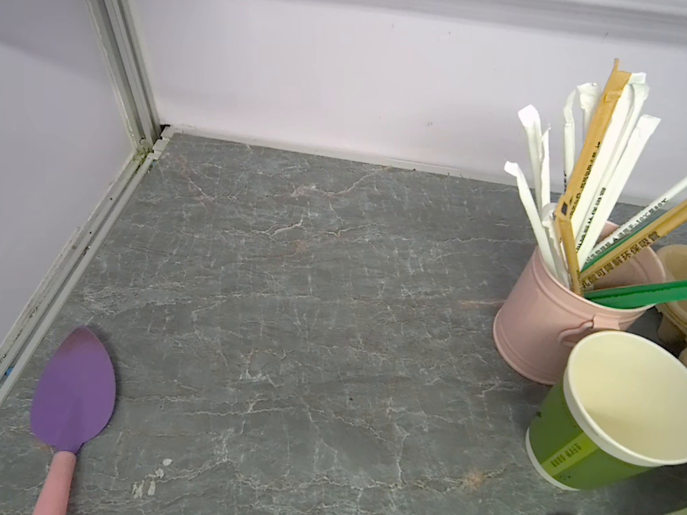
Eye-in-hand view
the point at (0,498) depth value (millimetres): 328
the purple trowel near (73,394) range from camera (millimetres): 378
range to the point at (597,346) (millimetres): 336
